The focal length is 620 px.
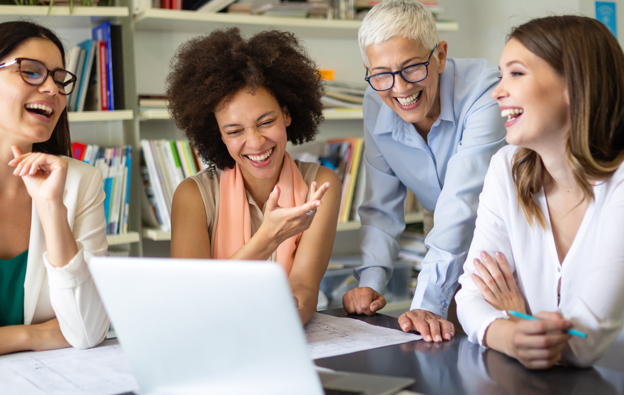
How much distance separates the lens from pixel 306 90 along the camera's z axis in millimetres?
1976

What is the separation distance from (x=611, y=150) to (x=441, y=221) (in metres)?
0.53

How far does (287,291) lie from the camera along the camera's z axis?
0.71 metres

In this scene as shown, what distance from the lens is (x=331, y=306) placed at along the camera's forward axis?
275cm

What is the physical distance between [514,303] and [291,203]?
0.76 m

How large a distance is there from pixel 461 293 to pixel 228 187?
2.63 ft

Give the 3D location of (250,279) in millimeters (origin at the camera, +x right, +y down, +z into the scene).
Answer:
(-73, 96, 726)

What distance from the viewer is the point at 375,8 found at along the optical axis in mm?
1845

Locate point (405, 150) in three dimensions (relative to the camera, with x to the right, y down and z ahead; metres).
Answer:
(0.31, -0.16, 2.05)

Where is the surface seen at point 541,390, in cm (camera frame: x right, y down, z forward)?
(35, 29, 95)

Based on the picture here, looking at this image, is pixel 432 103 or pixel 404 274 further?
pixel 404 274

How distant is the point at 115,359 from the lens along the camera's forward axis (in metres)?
1.21

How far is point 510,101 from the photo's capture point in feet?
4.42

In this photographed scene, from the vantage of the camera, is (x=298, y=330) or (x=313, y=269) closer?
(x=298, y=330)

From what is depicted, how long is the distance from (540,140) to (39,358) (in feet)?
3.72

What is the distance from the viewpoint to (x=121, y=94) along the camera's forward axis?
2444 mm

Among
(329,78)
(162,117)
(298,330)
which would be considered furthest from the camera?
(329,78)

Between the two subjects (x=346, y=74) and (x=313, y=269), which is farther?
(x=346, y=74)

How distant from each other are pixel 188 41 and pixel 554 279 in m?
1.34

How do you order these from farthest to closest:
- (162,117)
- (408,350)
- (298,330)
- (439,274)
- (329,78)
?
(329,78) → (162,117) → (439,274) → (408,350) → (298,330)

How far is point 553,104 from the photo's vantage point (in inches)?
51.9

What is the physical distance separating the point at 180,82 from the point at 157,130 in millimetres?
855

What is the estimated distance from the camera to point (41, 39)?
1.54 m
